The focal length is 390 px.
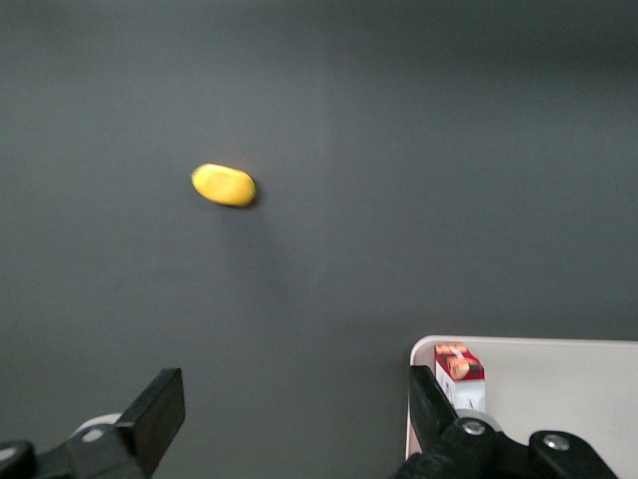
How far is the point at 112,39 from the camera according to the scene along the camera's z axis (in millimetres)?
522

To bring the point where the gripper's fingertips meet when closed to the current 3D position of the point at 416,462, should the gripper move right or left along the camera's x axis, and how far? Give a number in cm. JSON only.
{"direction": "right", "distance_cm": 3.3}

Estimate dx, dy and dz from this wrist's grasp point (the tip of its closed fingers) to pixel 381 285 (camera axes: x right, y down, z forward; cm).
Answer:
(9.6, 0.6, 38.4)

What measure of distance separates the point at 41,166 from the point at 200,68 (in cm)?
26.8

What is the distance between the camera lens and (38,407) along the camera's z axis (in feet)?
1.926

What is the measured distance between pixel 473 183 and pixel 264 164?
28.7cm

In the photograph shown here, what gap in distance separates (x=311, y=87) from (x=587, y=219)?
0.418 m

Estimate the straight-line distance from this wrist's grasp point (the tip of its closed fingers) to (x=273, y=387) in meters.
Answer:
0.437

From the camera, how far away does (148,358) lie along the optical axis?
57.3 cm

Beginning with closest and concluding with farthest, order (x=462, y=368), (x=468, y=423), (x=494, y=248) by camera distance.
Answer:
(x=468, y=423)
(x=462, y=368)
(x=494, y=248)

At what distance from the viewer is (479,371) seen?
50.1 cm

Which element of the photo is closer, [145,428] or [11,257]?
[145,428]

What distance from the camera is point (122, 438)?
10.5 cm

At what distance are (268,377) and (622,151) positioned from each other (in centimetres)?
58.0

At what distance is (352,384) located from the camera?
1.850 feet

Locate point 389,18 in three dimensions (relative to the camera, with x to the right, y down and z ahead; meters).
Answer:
(0.089, -0.298, 0.506)

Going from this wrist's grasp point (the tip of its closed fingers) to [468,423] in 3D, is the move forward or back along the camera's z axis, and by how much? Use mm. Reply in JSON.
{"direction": "back", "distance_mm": 60}

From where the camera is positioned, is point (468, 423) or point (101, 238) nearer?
point (468, 423)

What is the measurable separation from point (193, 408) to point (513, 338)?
1.573 ft

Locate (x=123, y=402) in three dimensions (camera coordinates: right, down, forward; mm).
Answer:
(-301, 239, 581)

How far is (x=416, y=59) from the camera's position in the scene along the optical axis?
0.511 meters

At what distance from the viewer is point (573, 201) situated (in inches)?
20.68

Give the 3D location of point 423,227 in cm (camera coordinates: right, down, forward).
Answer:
(14.0, -2.5, 53.6)

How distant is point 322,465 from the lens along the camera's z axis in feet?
1.896

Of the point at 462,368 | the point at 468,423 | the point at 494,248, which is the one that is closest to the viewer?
the point at 468,423

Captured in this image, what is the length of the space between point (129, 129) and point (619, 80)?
661 millimetres

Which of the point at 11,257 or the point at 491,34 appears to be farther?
the point at 11,257
